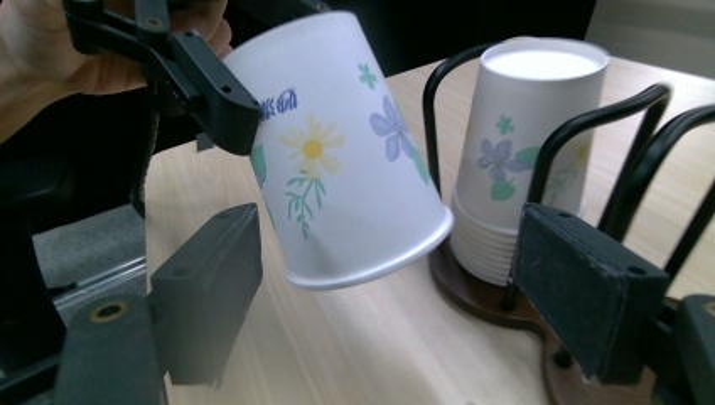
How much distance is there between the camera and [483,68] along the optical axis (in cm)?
16.9

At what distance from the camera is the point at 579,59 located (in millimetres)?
161

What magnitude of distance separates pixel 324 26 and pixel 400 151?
4.6 cm

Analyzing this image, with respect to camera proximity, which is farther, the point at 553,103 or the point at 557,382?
the point at 557,382

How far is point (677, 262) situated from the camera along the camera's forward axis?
0.176 meters

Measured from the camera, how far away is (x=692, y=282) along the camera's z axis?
21.7 cm

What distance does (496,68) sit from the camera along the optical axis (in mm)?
162

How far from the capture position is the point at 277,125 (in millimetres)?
117

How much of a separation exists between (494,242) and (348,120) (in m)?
0.123

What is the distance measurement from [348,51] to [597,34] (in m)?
1.694

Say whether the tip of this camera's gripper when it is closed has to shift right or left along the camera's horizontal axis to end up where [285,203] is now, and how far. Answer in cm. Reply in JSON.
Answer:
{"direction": "left", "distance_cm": 3.3}

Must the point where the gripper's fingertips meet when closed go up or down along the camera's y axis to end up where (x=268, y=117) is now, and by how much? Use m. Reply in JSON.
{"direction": "up", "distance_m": 0.034}

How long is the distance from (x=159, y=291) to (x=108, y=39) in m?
0.104

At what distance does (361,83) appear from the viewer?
11.9cm

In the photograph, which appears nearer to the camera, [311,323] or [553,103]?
[553,103]

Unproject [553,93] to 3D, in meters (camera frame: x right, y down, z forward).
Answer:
(0.081, -0.044, 0.150)

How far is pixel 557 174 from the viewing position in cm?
17.0

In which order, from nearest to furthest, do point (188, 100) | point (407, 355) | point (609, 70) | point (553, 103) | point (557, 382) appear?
1. point (188, 100)
2. point (553, 103)
3. point (557, 382)
4. point (407, 355)
5. point (609, 70)

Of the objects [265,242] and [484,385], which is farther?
[265,242]

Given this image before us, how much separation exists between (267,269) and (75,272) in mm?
1337

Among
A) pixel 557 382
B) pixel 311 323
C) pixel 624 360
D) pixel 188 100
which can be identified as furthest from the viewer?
pixel 311 323

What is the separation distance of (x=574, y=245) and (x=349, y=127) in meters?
0.070

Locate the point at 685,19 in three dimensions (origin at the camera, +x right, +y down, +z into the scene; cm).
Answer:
(102.7, -57.0, 114.2)

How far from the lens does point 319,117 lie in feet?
0.377

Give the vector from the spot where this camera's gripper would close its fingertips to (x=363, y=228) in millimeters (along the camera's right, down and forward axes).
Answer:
(-7, 2, 6)

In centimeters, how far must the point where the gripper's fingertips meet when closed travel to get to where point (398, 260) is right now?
1.5

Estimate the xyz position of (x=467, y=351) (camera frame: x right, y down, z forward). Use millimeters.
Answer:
(62, 83, 202)
